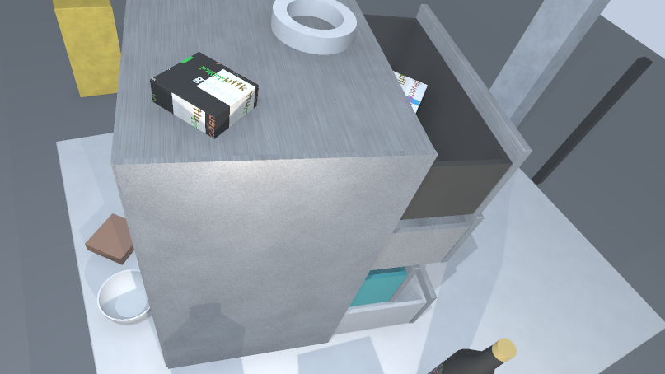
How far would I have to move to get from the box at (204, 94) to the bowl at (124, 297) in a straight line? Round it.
63 cm
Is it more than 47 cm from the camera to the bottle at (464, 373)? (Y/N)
Y
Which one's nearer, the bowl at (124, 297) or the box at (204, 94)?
the box
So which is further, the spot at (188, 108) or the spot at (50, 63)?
the spot at (50, 63)
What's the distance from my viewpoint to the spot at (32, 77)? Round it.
208 cm
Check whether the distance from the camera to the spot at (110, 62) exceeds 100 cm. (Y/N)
Y
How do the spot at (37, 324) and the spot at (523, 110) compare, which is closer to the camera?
the spot at (37, 324)
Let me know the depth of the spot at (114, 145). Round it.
37 cm
